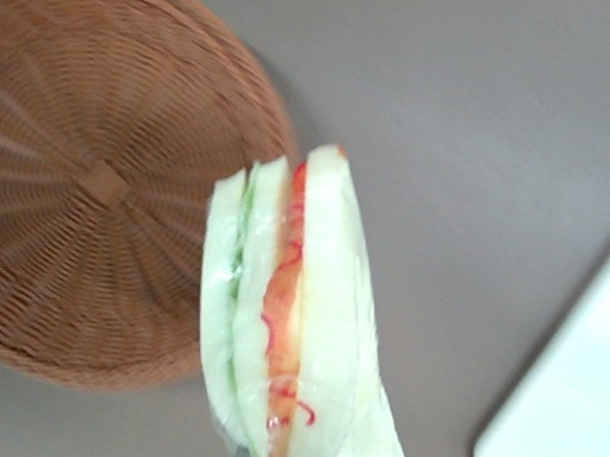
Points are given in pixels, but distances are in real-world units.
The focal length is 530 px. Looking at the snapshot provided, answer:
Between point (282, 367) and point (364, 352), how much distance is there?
2.1 centimetres

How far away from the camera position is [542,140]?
0.398 metres

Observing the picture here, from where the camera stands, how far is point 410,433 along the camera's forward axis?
1.475ft

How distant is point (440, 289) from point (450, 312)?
2.2 centimetres

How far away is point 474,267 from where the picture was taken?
0.420 meters

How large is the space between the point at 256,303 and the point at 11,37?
1.167ft

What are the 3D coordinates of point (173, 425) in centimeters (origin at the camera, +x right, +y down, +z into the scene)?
(-11.4, 17.2, 46.3)

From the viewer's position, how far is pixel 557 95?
1.285ft

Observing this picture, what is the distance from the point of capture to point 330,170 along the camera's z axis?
14.3 centimetres

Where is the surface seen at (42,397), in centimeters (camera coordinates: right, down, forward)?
(-22.3, 14.6, 46.6)

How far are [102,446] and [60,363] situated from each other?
11.6cm

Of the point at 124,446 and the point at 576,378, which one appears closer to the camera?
the point at 576,378

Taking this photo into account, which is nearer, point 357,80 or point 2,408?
point 357,80

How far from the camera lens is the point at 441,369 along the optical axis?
1.434ft

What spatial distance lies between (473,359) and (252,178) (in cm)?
34.7

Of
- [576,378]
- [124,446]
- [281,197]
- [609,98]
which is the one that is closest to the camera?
[281,197]

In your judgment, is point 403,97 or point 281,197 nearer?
point 281,197

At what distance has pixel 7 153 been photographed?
16.42 inches

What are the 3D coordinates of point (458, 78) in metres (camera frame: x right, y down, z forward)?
(0.116, -0.113, 0.395)

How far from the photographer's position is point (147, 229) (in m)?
0.421

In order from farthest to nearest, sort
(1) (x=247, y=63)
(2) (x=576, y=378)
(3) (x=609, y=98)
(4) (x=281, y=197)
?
(2) (x=576, y=378), (3) (x=609, y=98), (1) (x=247, y=63), (4) (x=281, y=197)

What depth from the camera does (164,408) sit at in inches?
18.10

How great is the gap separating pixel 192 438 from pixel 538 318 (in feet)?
1.037
